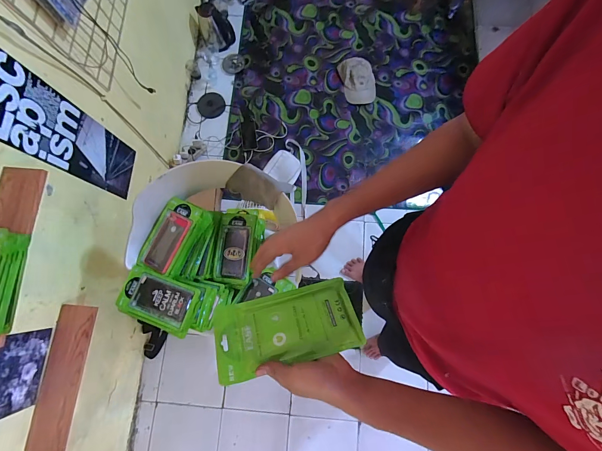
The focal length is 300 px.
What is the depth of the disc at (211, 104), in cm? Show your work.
Endpoints: (196, 104), (226, 104)
True size: about 16.6 cm
Apparent size = 226 - 196 = 30 px
Distance = focal length * true size / apparent size = 300 * 16.6 / 30 = 166.0 cm
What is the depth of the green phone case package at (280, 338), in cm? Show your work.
Endpoints: (215, 352), (356, 313)
True size: about 21.9 cm
Apparent size = sqrt((356 - 215)^2 + (352 - 313)^2) = 146 px
Distance = focal length * true size / apparent size = 300 * 21.9 / 146 = 45.0 cm
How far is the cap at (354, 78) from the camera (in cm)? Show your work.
Endpoints: (351, 57), (364, 104)
True size: about 26.4 cm
Apparent size = sqrt((364 - 351)^2 + (104 - 57)^2) = 49 px
Distance = focal length * true size / apparent size = 300 * 26.4 / 49 = 161.6 cm
